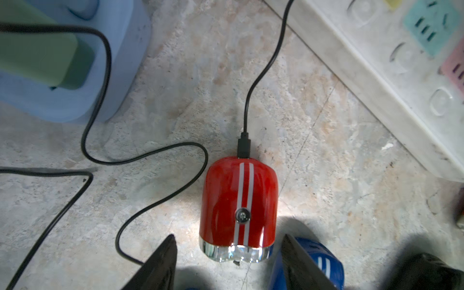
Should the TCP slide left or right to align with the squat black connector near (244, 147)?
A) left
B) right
B)
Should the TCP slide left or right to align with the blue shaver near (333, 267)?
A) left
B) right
B)
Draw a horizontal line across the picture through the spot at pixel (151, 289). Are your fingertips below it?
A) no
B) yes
A)
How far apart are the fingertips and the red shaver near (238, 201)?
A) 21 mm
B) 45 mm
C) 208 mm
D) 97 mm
A)
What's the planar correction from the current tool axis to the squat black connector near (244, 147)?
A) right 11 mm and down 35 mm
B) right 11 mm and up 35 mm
B)
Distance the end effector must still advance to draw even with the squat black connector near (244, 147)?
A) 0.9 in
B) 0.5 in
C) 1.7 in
C)
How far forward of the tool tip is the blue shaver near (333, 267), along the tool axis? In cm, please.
0.8 cm
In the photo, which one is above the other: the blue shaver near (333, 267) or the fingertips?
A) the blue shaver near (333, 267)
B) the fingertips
B)
